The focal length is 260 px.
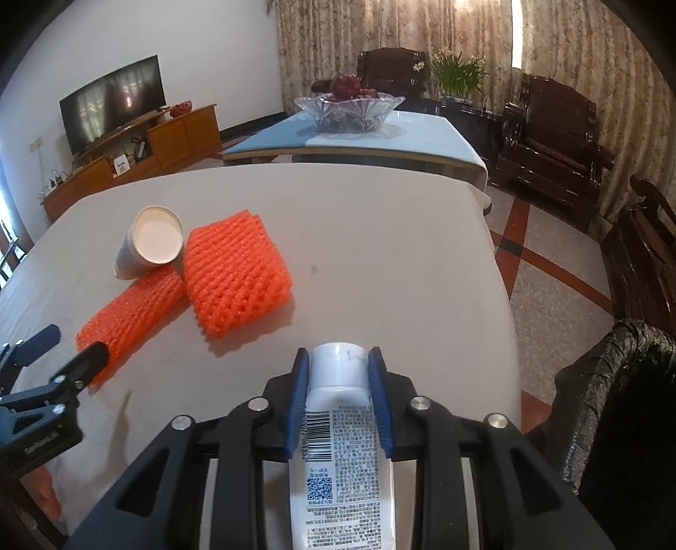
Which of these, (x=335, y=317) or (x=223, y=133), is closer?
(x=335, y=317)

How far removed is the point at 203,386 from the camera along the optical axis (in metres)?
0.14

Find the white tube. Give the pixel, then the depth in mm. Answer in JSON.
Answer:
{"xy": [338, 423], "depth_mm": 91}

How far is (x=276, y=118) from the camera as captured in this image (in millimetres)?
3195

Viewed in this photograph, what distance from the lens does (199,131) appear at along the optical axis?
214.0 centimetres

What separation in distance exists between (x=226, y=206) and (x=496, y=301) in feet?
1.02

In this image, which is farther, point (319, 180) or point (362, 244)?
point (319, 180)

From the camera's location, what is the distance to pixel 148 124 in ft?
5.82

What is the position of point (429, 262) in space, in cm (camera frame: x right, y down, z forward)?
(7.5, -2.1, 20.8)

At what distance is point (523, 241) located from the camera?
104.6 cm

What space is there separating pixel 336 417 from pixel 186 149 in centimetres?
303.5

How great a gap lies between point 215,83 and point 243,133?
88.9 cm

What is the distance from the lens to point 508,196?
138.9 cm

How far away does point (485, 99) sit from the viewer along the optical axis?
164.6cm

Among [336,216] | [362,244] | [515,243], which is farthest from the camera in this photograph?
[515,243]

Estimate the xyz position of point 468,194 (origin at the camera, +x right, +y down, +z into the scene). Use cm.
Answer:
(17.0, -12.3, 29.7)

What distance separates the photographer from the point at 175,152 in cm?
205.6

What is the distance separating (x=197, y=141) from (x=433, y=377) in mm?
3086
